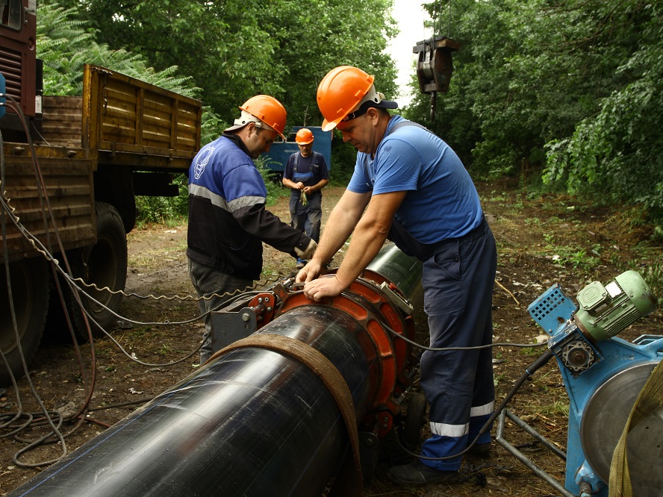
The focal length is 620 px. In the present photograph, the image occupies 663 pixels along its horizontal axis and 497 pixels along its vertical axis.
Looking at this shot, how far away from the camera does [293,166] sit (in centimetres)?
1003

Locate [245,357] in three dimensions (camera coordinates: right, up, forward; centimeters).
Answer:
(-32, -40, 228)

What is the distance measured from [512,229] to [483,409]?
10.4 metres

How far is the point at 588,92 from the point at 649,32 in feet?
17.2

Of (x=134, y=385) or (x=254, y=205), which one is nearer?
(x=254, y=205)

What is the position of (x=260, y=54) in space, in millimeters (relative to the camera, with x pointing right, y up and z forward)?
(-2028, 5512, 17714)

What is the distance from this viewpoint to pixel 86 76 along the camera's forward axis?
478 cm

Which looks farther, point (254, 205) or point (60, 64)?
point (60, 64)

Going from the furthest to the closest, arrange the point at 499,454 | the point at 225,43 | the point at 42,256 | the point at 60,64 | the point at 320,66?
the point at 320,66
the point at 225,43
the point at 60,64
the point at 42,256
the point at 499,454

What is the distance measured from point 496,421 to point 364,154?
201 centimetres

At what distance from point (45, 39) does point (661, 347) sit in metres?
13.4

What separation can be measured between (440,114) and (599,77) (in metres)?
18.4

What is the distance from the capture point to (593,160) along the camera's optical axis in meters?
8.78

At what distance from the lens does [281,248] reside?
3945 millimetres

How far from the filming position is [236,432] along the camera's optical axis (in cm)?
182

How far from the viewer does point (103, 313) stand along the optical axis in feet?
18.5

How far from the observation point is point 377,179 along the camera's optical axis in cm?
308

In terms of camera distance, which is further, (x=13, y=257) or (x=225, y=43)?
(x=225, y=43)

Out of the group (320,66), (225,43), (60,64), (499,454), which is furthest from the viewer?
(320,66)

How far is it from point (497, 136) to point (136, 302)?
2196cm

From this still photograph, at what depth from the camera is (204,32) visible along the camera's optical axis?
55.2ft

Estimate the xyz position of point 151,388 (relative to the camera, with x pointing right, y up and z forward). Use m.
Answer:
(-1.32, -1.03, 4.56)

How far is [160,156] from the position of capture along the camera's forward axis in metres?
6.08
